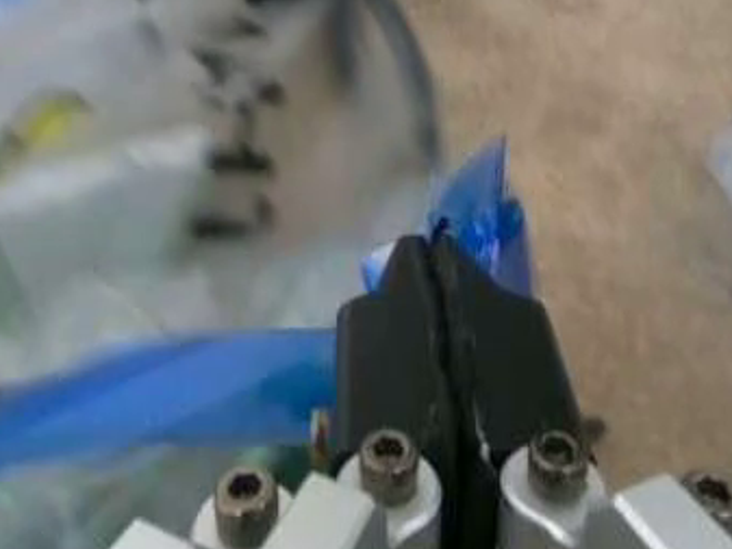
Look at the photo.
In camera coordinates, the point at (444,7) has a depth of 81.3 cm.
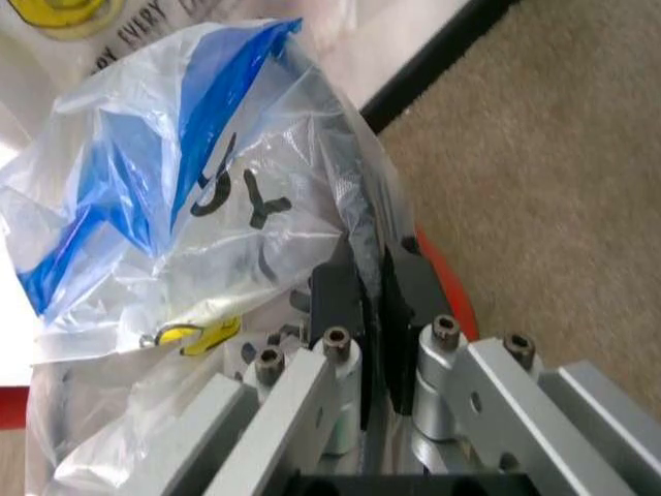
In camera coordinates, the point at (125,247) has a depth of 15.9 cm.
